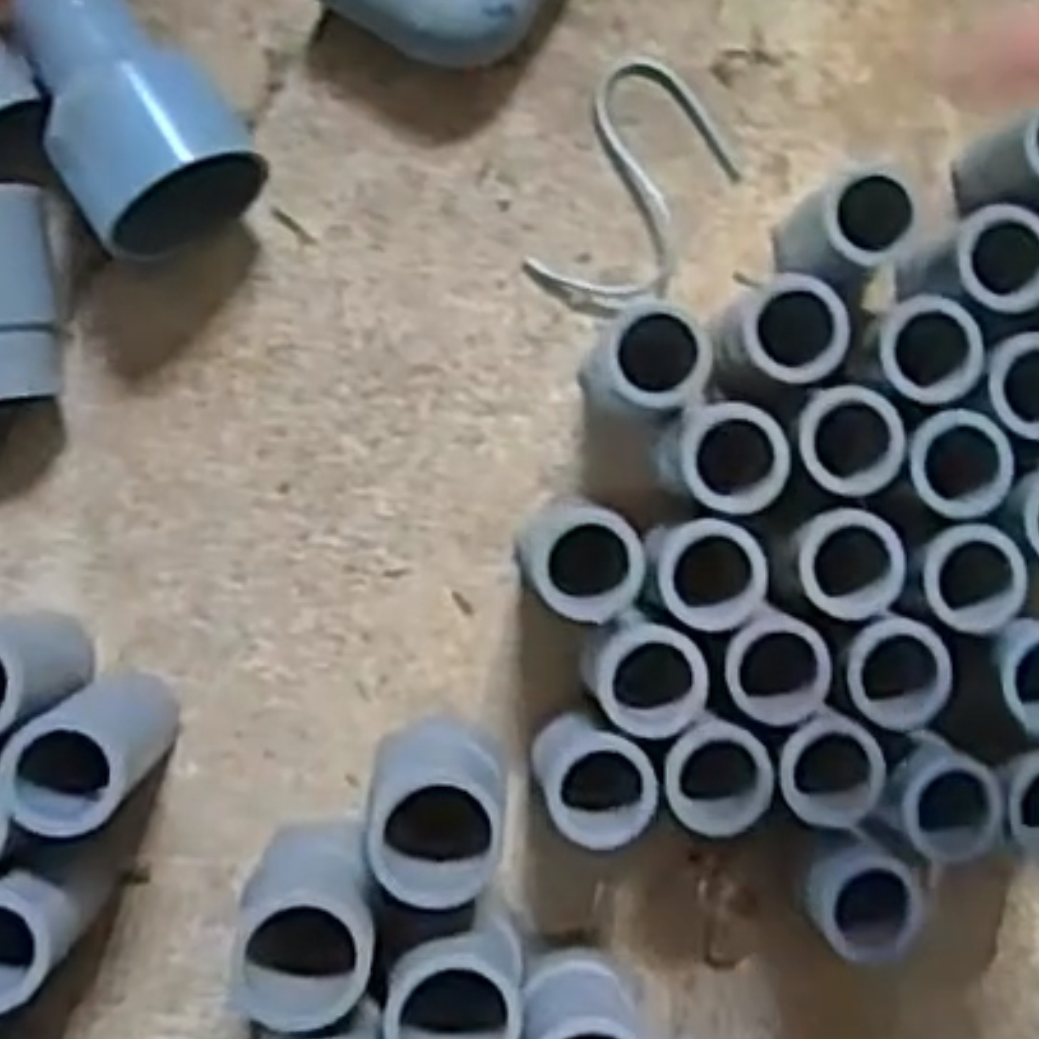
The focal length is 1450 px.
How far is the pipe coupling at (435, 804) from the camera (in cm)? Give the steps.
Edge pixels: (437, 717), (437, 914)
True size ≈ 5.2 cm
Size in pixels = 914 − 717 = 197 px
Distance = focal length × true size / size in pixels = 1450 × 5.2 / 197 = 38.3 cm
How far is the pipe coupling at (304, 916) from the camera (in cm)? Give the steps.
Edge pixels: (303, 824), (303, 1037)
True size ≈ 5.5 cm
Size in pixels = 1037 − 824 = 213 px
Distance = focal length × true size / size in pixels = 1450 × 5.5 / 213 = 37.4 cm
